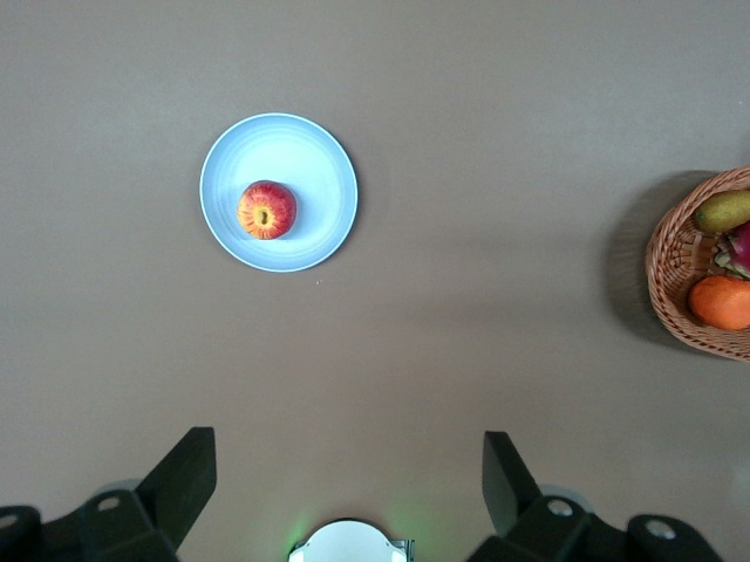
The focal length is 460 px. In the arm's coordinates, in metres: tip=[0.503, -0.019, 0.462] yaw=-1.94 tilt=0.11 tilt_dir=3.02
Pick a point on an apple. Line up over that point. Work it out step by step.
Apple: at (266, 210)
Spot straight below the gripper: (361, 264)
Gap right in the image ≈ -0.108 m
Gap up in the image ≈ 0.078 m
Image right, in the arm's axes = (cos(yaw), sin(yaw)) = (cos(-1.94), sin(-1.94)) = (-0.361, -0.933)
Image up, in the arm's axes = (-sin(yaw), cos(yaw)) = (0.933, -0.361)
Move = gap right × image right + gap up × image up = -0.108 × (-0.361, -0.933) + 0.078 × (0.933, -0.361) = (0.112, 0.073) m
Target = tip + move = (0.503, -0.019) + (0.112, 0.073) = (0.615, 0.054) m
Length of the move = √(0.112² + 0.073²) = 0.134 m
Lined up before the move (within 0.02 m)? 0.134 ≥ 0.02, so no
